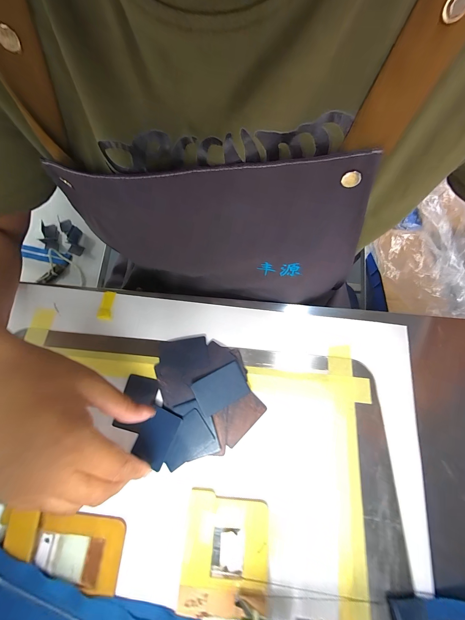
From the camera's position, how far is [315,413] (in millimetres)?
240

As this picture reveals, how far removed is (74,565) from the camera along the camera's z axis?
210mm

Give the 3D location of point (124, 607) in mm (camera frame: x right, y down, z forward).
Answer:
(-86, 236, 193)

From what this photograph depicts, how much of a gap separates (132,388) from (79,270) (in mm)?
475

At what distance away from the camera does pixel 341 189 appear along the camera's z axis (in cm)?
17.1

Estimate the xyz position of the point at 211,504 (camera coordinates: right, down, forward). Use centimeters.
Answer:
(-1.8, 17.0, 21.4)

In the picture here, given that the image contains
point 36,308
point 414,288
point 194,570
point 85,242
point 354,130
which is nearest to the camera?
point 354,130

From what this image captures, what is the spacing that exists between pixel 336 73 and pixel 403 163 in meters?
0.076

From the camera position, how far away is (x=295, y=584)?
201 millimetres

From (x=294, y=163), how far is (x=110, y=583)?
0.356 m

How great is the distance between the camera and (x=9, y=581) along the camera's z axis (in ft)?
0.659

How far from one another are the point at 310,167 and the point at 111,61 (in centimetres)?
12.9

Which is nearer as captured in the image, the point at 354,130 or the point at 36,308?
the point at 354,130

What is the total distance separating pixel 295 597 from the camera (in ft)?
0.652

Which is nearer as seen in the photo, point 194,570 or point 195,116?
point 195,116

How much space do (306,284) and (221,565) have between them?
0.254 m

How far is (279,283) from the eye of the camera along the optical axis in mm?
241

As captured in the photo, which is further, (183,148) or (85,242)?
(85,242)

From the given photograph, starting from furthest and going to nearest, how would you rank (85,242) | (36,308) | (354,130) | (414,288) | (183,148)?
1. (85,242)
2. (414,288)
3. (36,308)
4. (183,148)
5. (354,130)

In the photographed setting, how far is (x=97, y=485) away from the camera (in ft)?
0.544

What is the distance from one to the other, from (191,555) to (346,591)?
12.9 centimetres

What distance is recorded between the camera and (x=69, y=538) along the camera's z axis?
0.708 ft

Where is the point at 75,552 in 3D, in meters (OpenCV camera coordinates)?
(-0.137, 0.211, 0.213)
